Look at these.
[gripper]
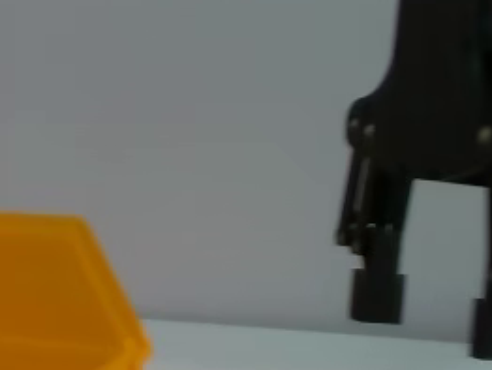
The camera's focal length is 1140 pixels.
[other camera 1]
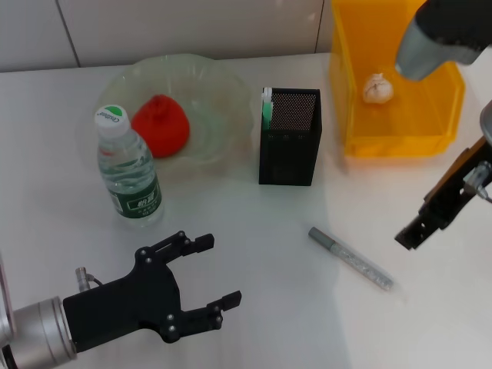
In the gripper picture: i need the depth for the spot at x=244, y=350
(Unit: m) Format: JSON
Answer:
{"result_m": 0.744}
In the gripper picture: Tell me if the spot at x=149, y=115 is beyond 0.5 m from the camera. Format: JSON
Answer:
{"result": true}
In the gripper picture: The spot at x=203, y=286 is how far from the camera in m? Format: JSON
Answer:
{"result_m": 0.820}
